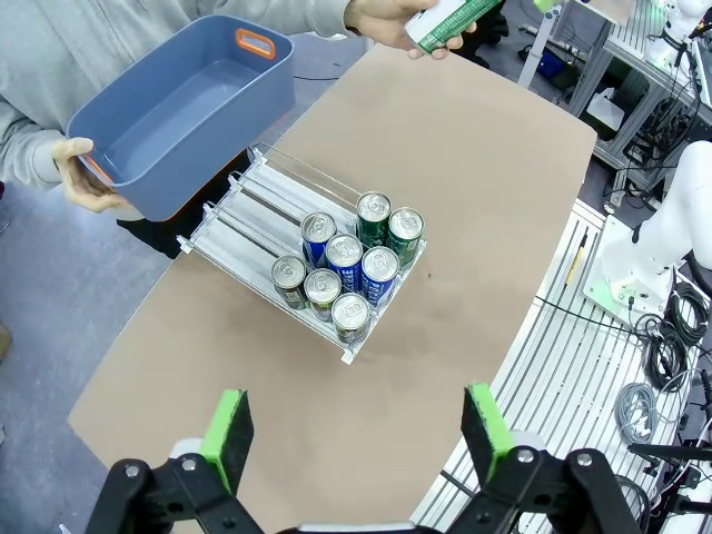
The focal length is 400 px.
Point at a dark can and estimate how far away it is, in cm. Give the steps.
Position in the image: (345, 250)
Opposite edges: (328, 263), (359, 263)
Size in pixels = 359 - 328 = 31 px
Actual size: about 4.3 cm
Distance from the camera = focal length * actual size / size in pixels = 400 * 4.3 / 31 = 55.5 cm
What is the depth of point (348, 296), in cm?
54.5
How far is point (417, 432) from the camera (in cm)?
59.9
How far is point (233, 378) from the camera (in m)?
0.625
